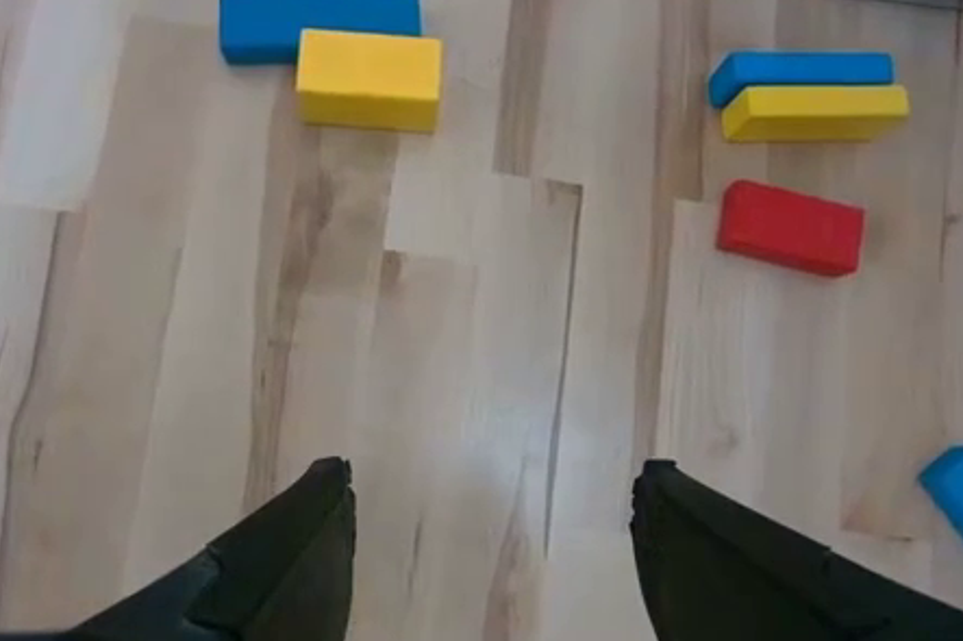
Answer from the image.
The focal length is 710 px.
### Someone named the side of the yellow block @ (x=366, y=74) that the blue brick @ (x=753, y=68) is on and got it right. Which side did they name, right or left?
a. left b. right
b

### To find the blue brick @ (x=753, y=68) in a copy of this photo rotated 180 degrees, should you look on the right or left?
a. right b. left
b

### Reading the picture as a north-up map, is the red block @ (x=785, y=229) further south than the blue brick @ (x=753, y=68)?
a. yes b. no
a

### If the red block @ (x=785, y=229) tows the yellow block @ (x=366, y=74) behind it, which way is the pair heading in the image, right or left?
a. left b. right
b

